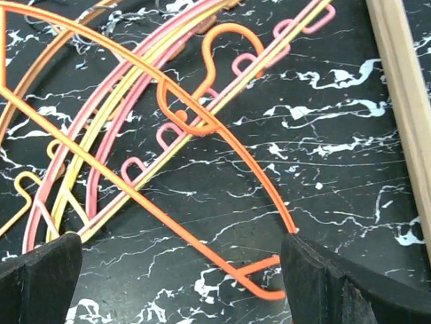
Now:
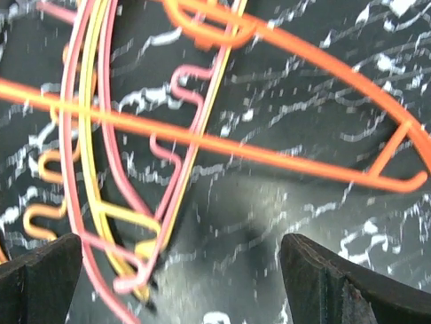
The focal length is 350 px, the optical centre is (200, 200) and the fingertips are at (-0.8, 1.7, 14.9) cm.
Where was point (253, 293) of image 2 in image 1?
[123, 292]
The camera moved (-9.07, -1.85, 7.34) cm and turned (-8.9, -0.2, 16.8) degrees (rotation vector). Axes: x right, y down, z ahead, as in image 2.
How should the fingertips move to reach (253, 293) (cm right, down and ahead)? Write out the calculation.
Same point in image 1: (123, 292)
Lens distortion: small
With the camera's turn undone = (123, 292) rotated by (8.9, 0.2, -16.8) degrees = (148, 254)
Shift in x = 148 − 253 = -105 px
Pixels from centre = 148 − 200 = -52 px
Depth = (focal length × move right − pixels from centre × move ahead) ÷ shift = (350 × (-9.07) − (-52) × 7.34) ÷ (-105) = (-3174.5 − (-381.68)) ÷ (-105) = -2792.82 ÷ (-105) = 26.6 cm
Right of the camera = (x − centre x) × depth ÷ focal length = (253 − 200) × 26.6 ÷ 350 = 4.0 cm
Down from the camera = (y − centre y) × depth ÷ focal length = (293 − 200) × 26.6 ÷ 350 = 7.1 cm
Offset = (right, down, depth) − fingertips = (4.0, 7.1, 26.6) − (-0.8, 1.7, 14.9) = (4.8, 5.4, 11.7) cm
Would the fingertips close on that exact spot? no
